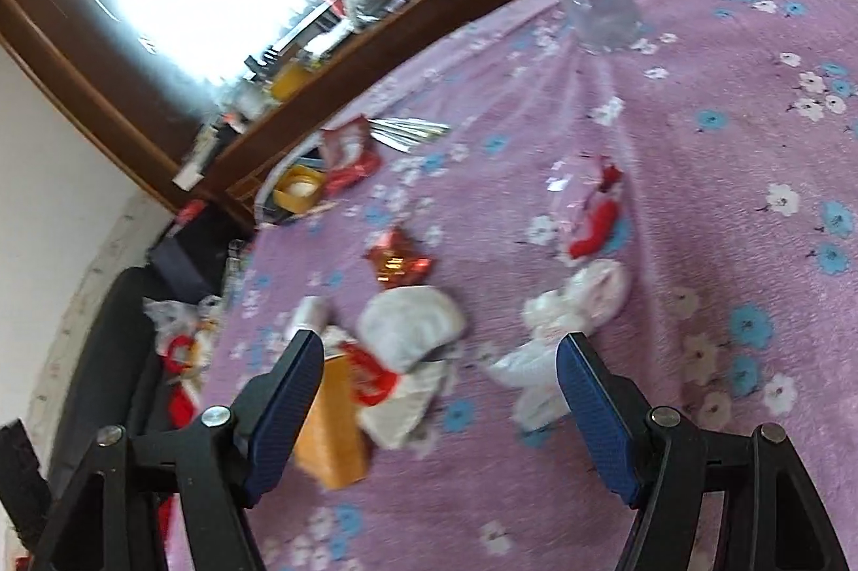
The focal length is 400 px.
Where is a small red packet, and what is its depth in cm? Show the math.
Location: (348, 148)
Opposite edges: (325, 162), (375, 146)
Apparent size = √((375 − 325)² + (162 − 146)²) = 52 px
Actual size ≈ 7.7 cm
Depth = focal length × actual size / apparent size = 400 × 7.7 / 52 = 59.2 cm
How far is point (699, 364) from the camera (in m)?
0.164
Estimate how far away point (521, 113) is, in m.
0.396
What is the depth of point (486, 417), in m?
0.223
